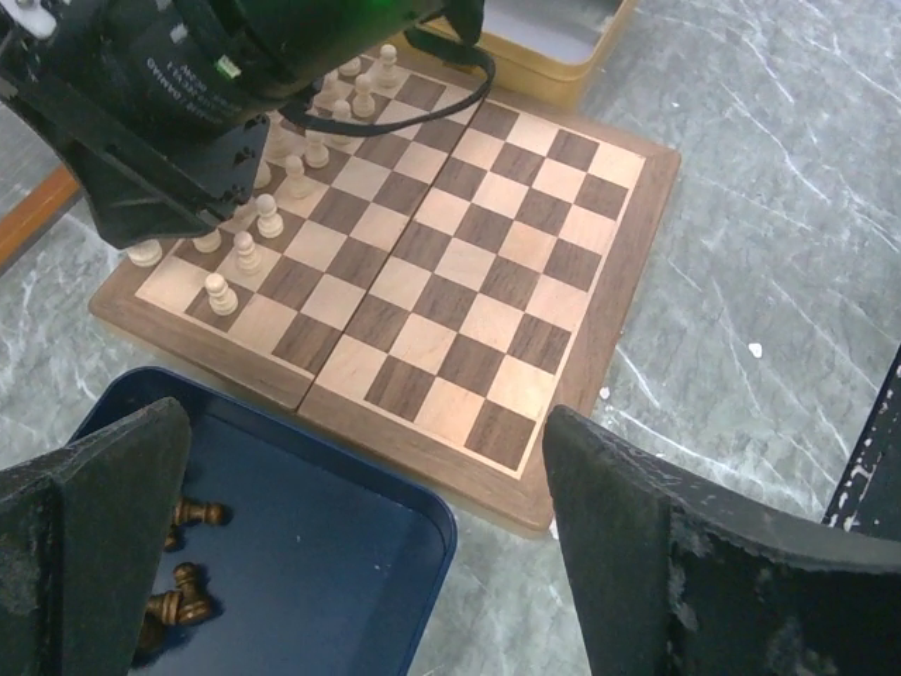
the small cream turned chessman @ <221, 296> forward offset from the gripper tips along the gripper's axis	0.153 m
gripper advance to level with the navy tray @ <325, 562>	0.029 m
the board @ <475, 317> L-R distance from jaws	Right: 0.056 m
the board @ <475, 317> forward distance from tips along the gripper's axis	0.157 m
